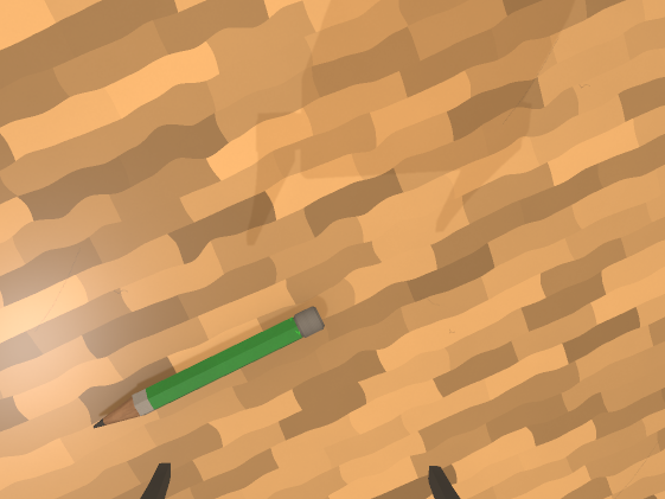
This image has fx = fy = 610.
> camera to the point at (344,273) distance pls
23.5cm
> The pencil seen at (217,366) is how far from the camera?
22.4cm
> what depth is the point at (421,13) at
21.5cm
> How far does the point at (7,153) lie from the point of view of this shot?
19.8cm
